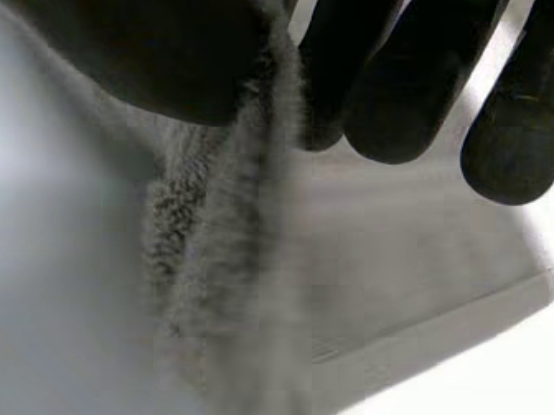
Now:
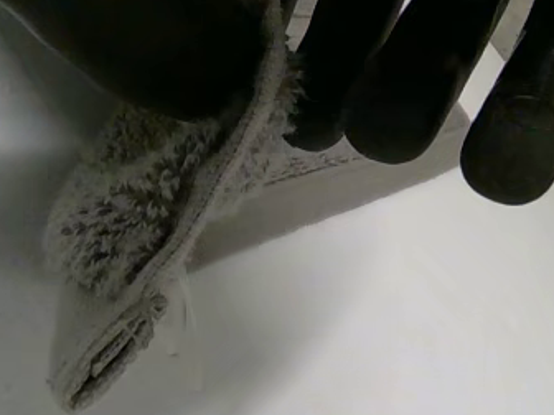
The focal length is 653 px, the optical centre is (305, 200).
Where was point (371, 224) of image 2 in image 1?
[430, 390]
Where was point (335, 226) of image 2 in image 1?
[392, 393]
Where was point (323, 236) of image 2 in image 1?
[379, 405]
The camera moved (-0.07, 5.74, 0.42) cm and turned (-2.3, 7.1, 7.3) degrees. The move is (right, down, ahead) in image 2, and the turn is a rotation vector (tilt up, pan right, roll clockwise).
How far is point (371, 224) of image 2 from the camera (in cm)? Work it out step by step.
Same point in image 1: (430, 390)
Lens distortion: small
Corrected for the turn = (430, 390) rotated by (2.3, -7.1, -7.3) degrees = (368, 347)
Shift in y = 347 - 224 = 123 px
Pixels from centre = 347 - 200 = 147 px
Depth = (focal length * move down - pixels from centre * move ahead) / shift = (653 * 5.74 - 147 * 0.42) / 123 = (3748.22 - 61.74) / 123 = 3686.48 / 123 = 30.0 cm
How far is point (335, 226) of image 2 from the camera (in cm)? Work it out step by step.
Same point in image 1: (392, 393)
Lens distortion: small
Corrected for the turn = (392, 393) rotated by (2.3, -7.1, -7.3) degrees = (332, 356)
Shift in y = 356 - 226 = 130 px
Pixels from centre = 356 - 200 = 156 px
Depth = (focal length * move down - pixels from centre * move ahead) / shift = (653 * 5.74 - 156 * 0.42) / 130 = (3748.22 - 65.52) / 130 = 3682.7 / 130 = 28.3 cm
